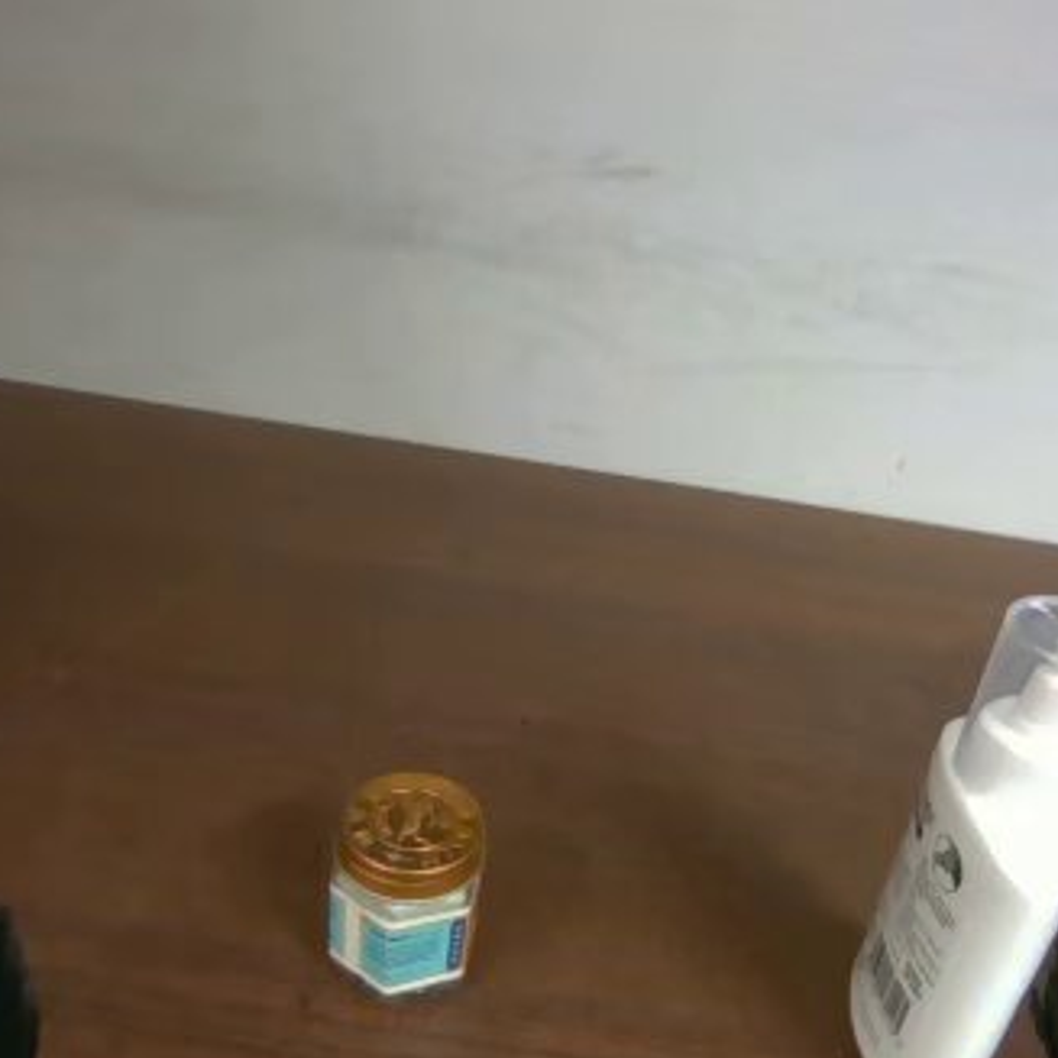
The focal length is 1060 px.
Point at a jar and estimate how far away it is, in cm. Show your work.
Location: (412, 839)
Edge pixels: (388, 995), (422, 775)
Apparent span = sqrt((422 - 388)^2 + (995 - 775)^2) = 223 px
Actual span ≈ 6.0 cm
Distance = focal length * actual span / apparent span = 1060 * 6.0 / 223 = 28.5 cm
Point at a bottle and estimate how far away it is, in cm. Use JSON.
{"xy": [988, 871], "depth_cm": 23.1}
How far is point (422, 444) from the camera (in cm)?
64.9
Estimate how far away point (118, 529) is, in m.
0.509
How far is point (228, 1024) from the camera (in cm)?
27.9
